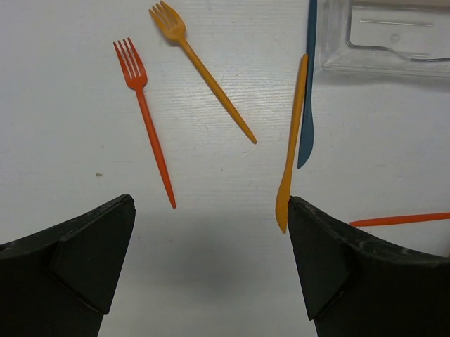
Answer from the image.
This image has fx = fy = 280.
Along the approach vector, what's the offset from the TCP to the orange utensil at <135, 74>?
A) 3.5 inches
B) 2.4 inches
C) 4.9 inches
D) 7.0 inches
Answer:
D) 7.0 inches
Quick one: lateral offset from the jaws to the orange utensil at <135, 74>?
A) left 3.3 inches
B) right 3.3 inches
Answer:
A) left 3.3 inches
